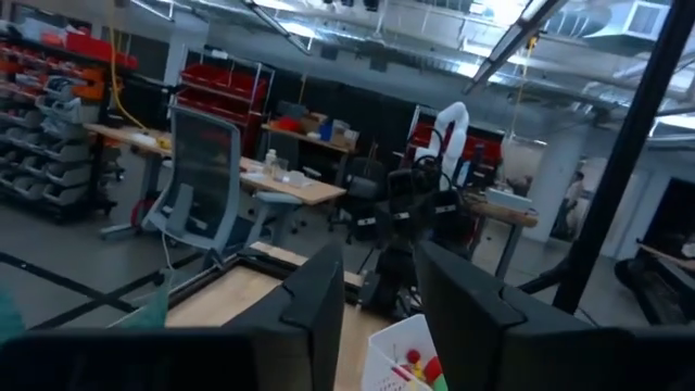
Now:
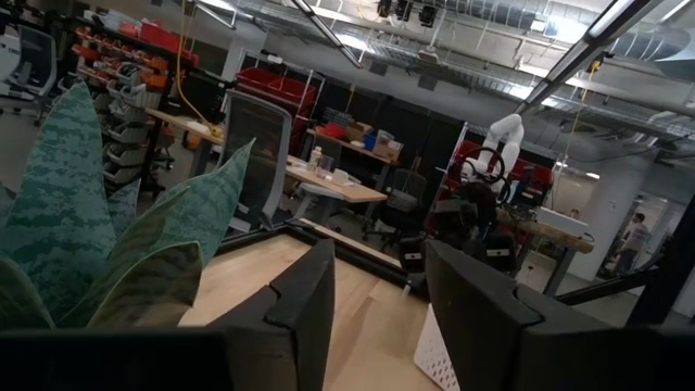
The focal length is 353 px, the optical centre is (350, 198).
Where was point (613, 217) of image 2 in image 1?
[559, 182]
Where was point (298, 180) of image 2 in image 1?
[254, 186]
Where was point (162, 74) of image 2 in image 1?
[97, 85]
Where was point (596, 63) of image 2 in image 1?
[533, 39]
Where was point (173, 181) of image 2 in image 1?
[125, 195]
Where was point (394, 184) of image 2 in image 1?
[354, 171]
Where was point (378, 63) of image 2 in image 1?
[328, 48]
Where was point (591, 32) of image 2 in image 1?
[523, 16]
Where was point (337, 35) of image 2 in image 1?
[282, 24]
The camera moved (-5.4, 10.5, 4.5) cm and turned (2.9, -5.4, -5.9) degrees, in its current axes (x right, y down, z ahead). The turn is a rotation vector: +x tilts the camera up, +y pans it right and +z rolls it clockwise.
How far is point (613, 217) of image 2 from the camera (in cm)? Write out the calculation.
Same point in image 1: (559, 182)
Lens distortion: small
Corrected for the turn = (559, 182) rotated by (-2.9, 5.4, 5.9) degrees = (606, 224)
Shift in x = 606 - 613 = -7 px, too small to triangulate
Depth: about 475.1 cm
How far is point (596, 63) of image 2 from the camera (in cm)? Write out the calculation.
Same point in image 1: (533, 39)
Lens distortion: small
Corrected for the turn = (533, 39) rotated by (-2.9, 5.4, 5.9) degrees = (589, 74)
Shift in y = 74 - 63 = 11 px
Pixels from centre = 74 - 198 = -124 px
Depth = (focal length * move down - pixels from centre * move ahead) / shift = (353 * 10.5 - (-124) * 4.5) / 11 = (3706.5 - (-558)) / 11 = 4264.5 / 11 = 387.7 cm
